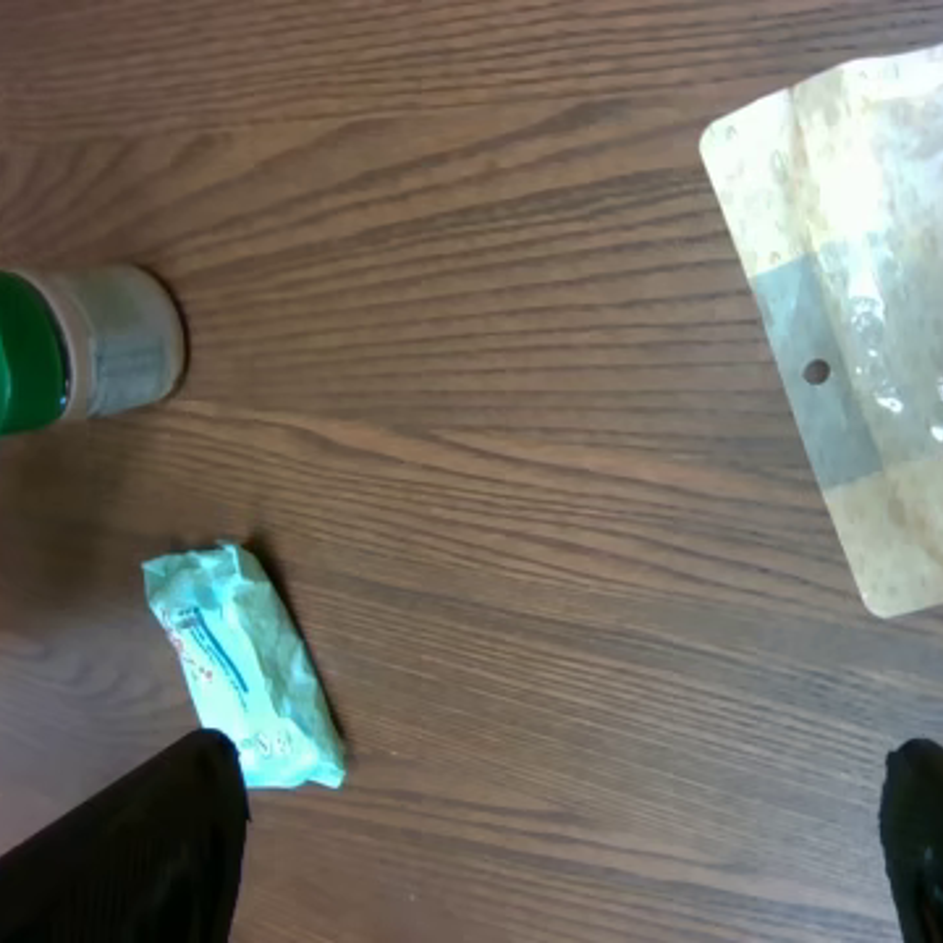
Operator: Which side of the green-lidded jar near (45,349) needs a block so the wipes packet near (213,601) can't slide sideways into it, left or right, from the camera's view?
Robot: Right
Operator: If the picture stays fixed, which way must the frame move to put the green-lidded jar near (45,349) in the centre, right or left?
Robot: Left
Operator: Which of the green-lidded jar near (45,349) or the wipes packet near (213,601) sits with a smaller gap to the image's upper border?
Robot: The green-lidded jar
